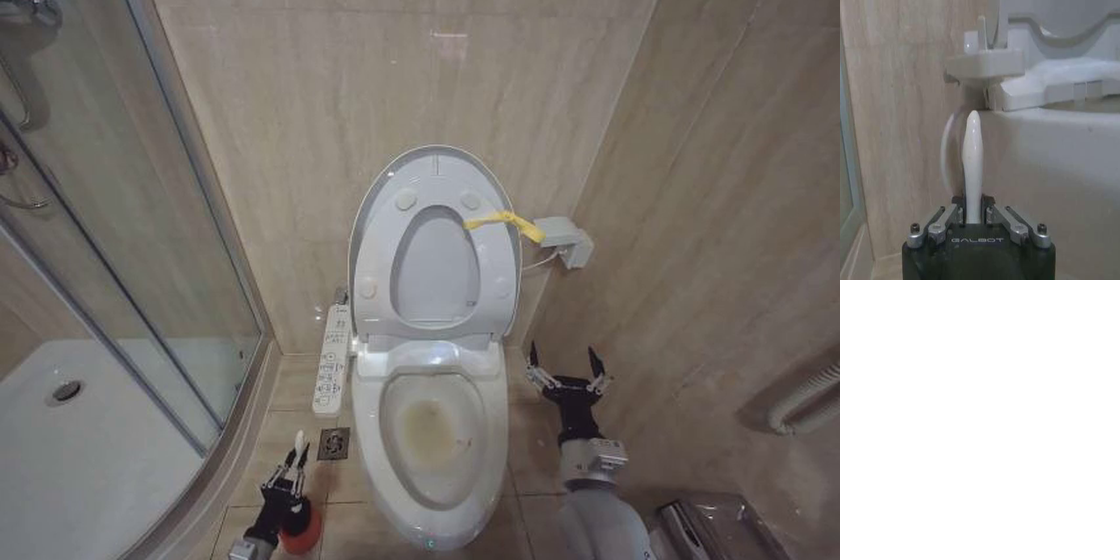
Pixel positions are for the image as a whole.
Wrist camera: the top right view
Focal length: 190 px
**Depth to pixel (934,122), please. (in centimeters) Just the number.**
69

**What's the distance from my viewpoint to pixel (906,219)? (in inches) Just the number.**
27

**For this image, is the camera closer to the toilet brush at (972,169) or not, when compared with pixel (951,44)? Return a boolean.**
True

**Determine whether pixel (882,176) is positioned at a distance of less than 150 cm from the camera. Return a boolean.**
True

